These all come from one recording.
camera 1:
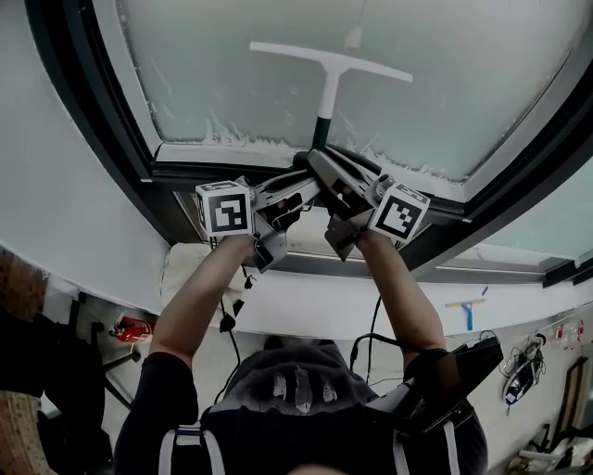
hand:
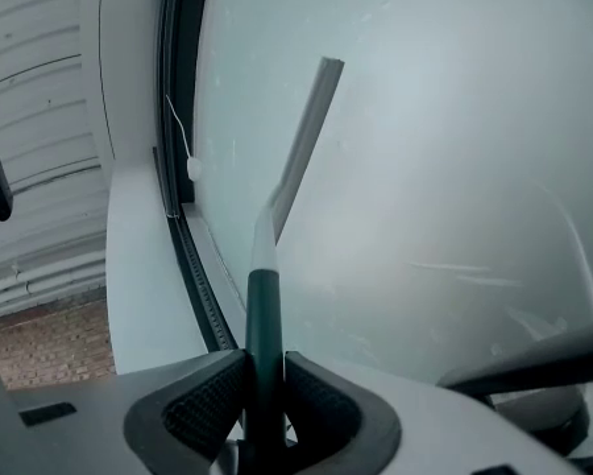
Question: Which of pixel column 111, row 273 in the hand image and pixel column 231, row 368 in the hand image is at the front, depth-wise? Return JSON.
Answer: {"value": "pixel column 231, row 368 in the hand image"}

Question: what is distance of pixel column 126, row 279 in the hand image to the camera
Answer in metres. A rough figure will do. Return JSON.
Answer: {"value_m": 0.48}

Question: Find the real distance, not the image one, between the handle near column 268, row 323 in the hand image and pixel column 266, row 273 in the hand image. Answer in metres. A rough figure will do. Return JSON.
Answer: {"value_m": 0.03}

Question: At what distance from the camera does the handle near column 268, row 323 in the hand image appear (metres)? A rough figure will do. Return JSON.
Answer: {"value_m": 0.10}

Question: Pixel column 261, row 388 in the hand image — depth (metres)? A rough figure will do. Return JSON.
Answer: {"value_m": 0.08}

